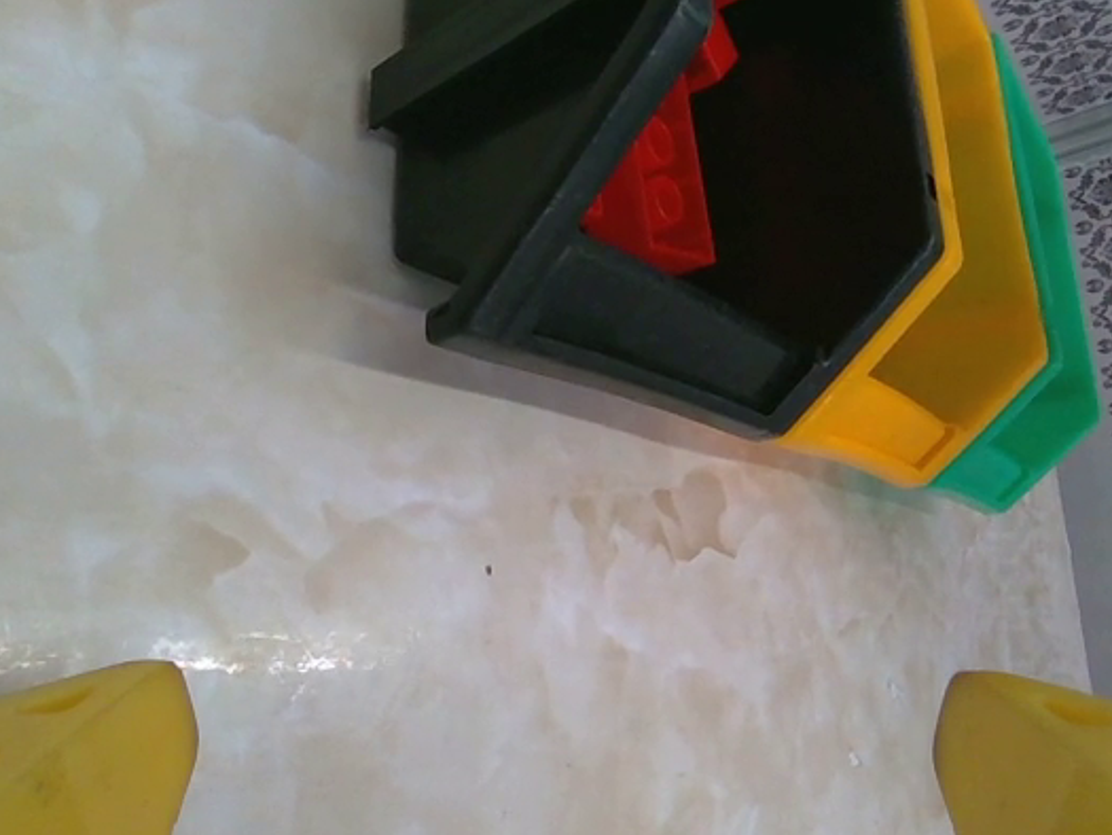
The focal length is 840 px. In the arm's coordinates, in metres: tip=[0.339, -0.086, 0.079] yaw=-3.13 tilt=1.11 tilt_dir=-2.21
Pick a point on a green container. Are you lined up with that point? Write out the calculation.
Green container: at (1053, 410)
Where the gripper would land, going straight down: (247, 702)
Gap right in the picture: about 0.356 m
Gap up in the picture: about 0.132 m
Picture right, in the arm's axes = (cos(yaw), sin(yaw)) = (cos(-3.13), sin(-3.13)) = (-1.000, -0.012)
Picture up, in the arm's axes = (-sin(yaw), cos(yaw)) = (0.012, -1.000)
Move = gap right * picture right + gap up * picture up = 0.356 * (-1.000, -0.012) + 0.132 * (0.012, -1.000) = (-0.354, -0.136) m
Goal = tip + move = (0.339, -0.086) + (-0.354, -0.136) = (-0.015, -0.222) m
Distance to move = sqrt((-0.354)^2 + (-0.136)^2) = 0.379 m
Lined up (within 0.02 m)? 0.379 >= 0.02, so no
